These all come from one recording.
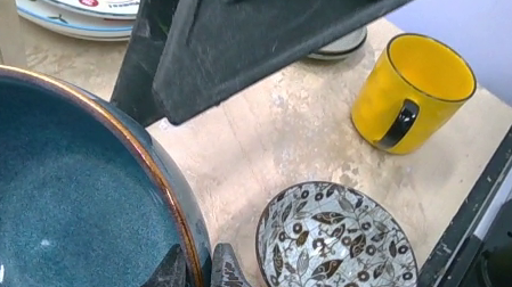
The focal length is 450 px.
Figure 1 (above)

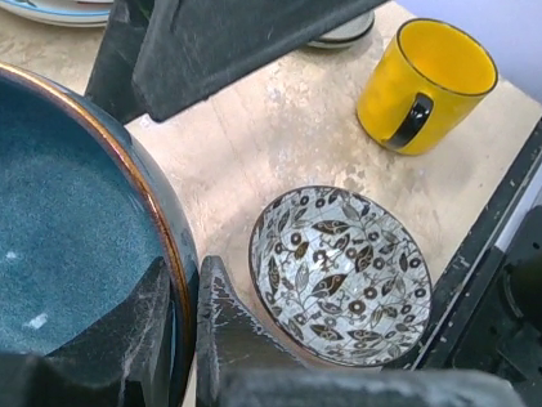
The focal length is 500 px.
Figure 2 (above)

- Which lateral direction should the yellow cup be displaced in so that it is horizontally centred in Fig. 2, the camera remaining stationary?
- left
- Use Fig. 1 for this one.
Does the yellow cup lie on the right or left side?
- right
